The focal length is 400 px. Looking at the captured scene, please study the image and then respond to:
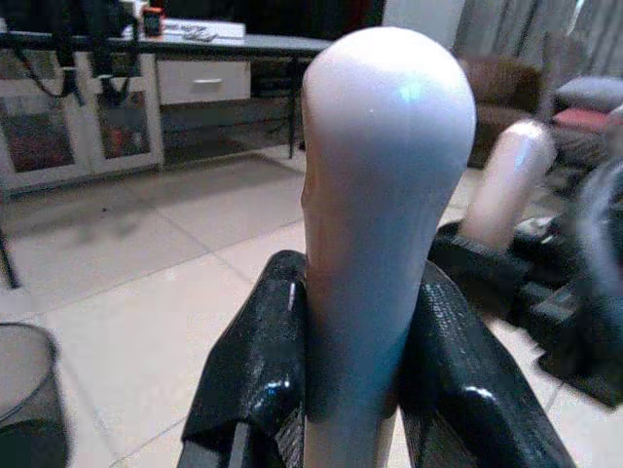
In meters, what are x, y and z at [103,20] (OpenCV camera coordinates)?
(-0.475, -0.478, 0.890)

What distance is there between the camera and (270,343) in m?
0.063

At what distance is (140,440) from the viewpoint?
76.4 centimetres

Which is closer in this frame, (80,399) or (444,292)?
(444,292)

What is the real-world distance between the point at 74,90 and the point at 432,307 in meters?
1.100

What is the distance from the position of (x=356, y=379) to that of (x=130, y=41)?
1149mm

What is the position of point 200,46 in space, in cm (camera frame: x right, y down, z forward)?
(-32.4, -53.0, 112.2)

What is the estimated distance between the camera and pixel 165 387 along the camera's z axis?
858mm

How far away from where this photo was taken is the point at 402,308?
65mm

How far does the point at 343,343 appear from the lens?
0.221 ft

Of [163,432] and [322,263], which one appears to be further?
[163,432]

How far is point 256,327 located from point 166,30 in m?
1.415

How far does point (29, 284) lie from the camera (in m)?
1.098

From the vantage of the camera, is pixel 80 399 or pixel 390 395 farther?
pixel 80 399

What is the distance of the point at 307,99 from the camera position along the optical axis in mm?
62

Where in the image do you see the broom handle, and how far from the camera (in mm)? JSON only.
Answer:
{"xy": [384, 196], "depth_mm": 57}

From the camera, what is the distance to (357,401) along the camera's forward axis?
7.3 centimetres

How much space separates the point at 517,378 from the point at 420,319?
17mm
